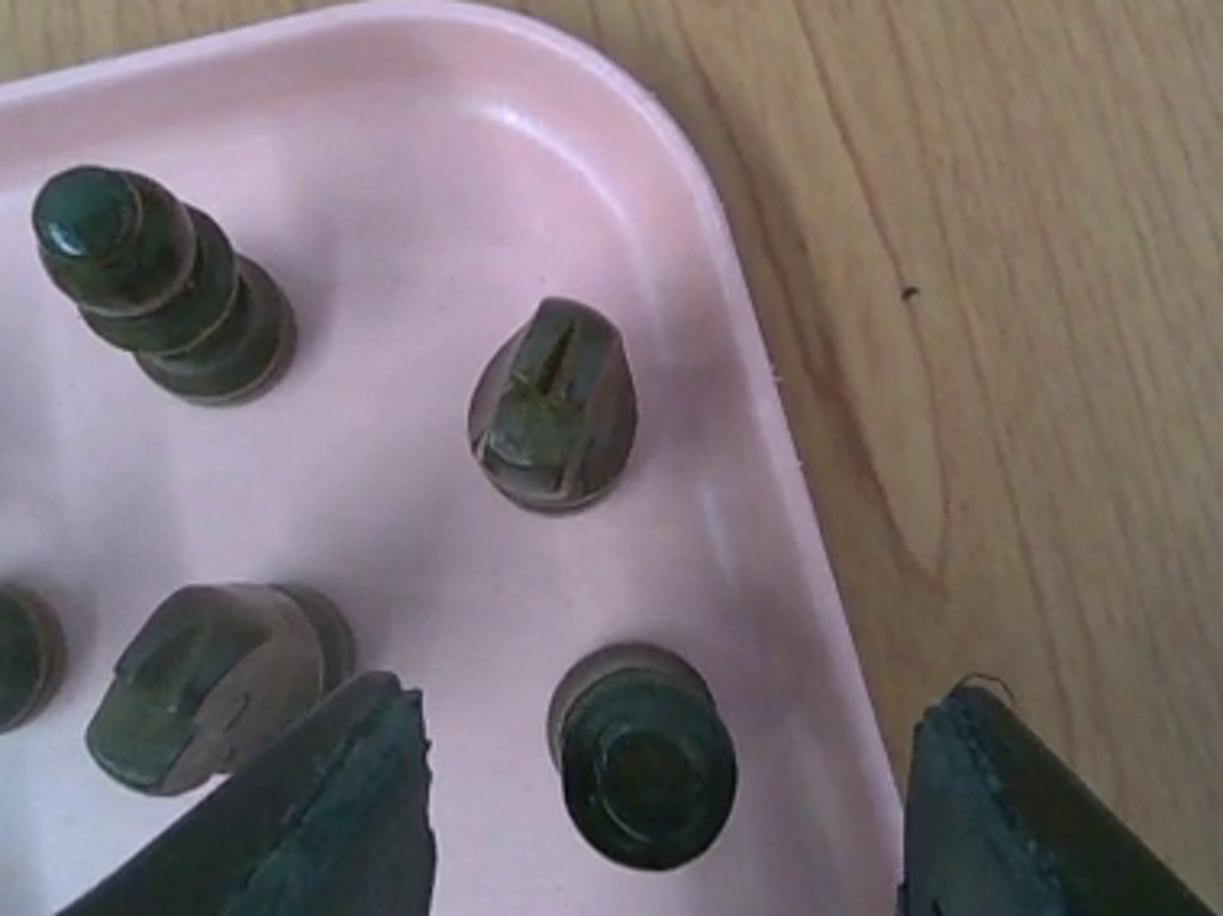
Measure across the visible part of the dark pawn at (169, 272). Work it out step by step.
True size ≈ 1.4 cm
Endpoints: (105, 340), (214, 226)
Size in the image = √((214 − 105)² + (340 − 226)²) = 158 px
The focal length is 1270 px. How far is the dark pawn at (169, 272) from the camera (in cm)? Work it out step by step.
Depth = focal length × true size / size in the image = 1270 × 1.4 / 158 = 11.3 cm
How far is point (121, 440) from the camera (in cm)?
13.8
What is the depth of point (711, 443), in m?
0.14
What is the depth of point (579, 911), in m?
0.13
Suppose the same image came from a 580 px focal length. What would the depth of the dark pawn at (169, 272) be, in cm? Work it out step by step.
Depth = focal length × true size / size in the image = 580 × 1.4 / 158 = 5.1 cm
